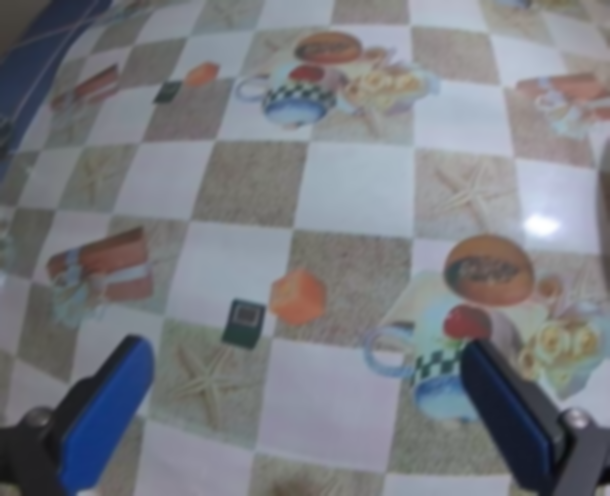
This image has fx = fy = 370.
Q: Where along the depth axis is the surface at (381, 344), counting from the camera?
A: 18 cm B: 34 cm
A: A
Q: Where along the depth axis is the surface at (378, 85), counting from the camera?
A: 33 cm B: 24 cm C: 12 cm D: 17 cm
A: B
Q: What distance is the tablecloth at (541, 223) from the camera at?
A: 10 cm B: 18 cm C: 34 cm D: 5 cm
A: B
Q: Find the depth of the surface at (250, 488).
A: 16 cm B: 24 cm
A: A
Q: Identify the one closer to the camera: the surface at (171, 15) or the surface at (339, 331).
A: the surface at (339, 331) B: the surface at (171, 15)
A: A
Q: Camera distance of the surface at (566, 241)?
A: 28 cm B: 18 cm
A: B
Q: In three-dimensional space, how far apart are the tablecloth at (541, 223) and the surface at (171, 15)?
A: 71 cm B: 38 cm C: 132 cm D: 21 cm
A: B
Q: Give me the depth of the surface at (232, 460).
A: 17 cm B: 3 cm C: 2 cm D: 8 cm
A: A
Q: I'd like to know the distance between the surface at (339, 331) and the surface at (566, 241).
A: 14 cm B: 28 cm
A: A
